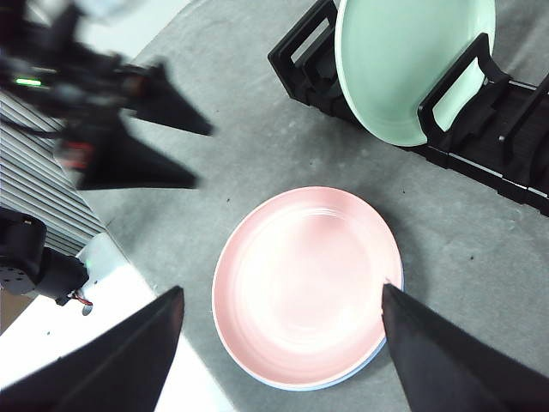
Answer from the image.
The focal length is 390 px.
Which half of the photo should I crop off to remove the part of the rack near (498, 112), right or left?
Answer: Right.
After a quarter turn to the right, which edge would the green plate near (397, 46) be closer to, the top or bottom?
Answer: Bottom.
